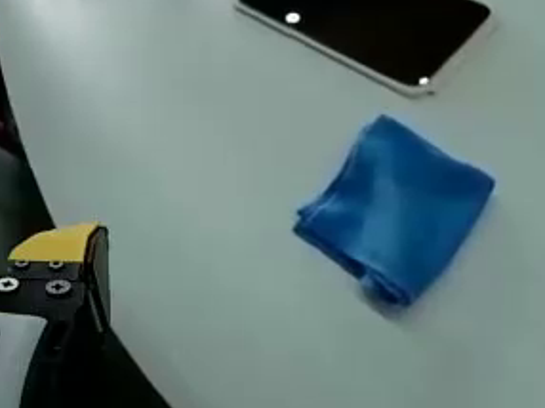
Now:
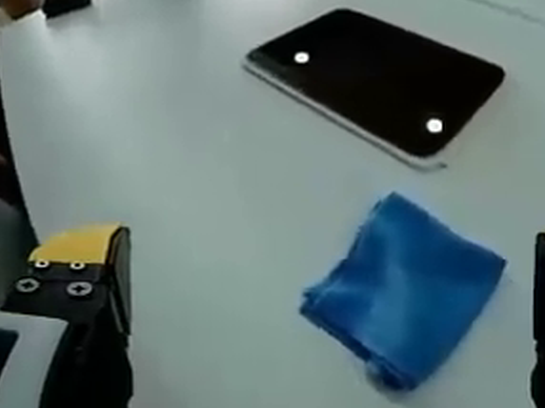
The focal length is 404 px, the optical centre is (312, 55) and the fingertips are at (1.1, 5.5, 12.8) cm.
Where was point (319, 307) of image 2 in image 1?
[311, 225]
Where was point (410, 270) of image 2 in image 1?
[402, 189]
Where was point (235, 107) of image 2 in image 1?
[225, 46]
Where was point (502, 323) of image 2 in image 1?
[494, 241]
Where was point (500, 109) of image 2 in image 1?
[487, 45]
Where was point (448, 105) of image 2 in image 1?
[436, 40]
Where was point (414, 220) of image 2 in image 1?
[404, 141]
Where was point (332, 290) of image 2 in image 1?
[325, 209]
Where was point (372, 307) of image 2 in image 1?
[365, 225]
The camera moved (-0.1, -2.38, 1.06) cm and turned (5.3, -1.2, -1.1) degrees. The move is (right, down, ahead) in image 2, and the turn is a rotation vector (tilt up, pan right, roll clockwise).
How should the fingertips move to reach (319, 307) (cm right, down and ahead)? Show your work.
In image 1: (311, 225)
Lens distortion: too large to triangulate
Depth by eye: about 18.8 cm
Right of the camera: about 0.3 cm
Down from the camera: about 13.7 cm
Offset = (right, down, depth) - fingertips = (0.3, 13.7, 18.8) - (1.1, 5.5, 12.8) = (-0.8, 8.2, 6.0) cm
Between the fingers? no
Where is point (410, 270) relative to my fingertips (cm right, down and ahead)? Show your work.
In image 1: (402, 189)
Lens distortion: too large to triangulate
Depth by eye: about 19.5 cm
Right of the camera: about 5.4 cm
Down from the camera: about 11.9 cm
Offset = (right, down, depth) - fingertips = (5.4, 11.9, 19.5) - (1.1, 5.5, 12.8) = (4.3, 6.4, 6.7) cm
Between the fingers? no
